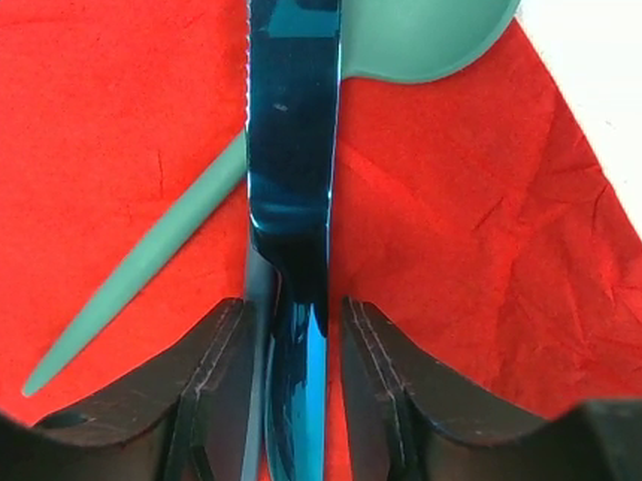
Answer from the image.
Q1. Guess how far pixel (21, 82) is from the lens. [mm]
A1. It's roughly 140 millimeters from the lens.

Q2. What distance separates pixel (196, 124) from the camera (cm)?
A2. Roughly 13.9 centimeters.

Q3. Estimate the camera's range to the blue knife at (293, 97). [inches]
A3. Its depth is about 4.7 inches.

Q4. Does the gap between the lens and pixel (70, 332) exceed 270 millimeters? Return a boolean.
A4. False

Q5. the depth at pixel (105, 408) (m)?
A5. Its depth is about 0.077 meters.

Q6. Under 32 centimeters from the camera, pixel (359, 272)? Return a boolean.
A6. True

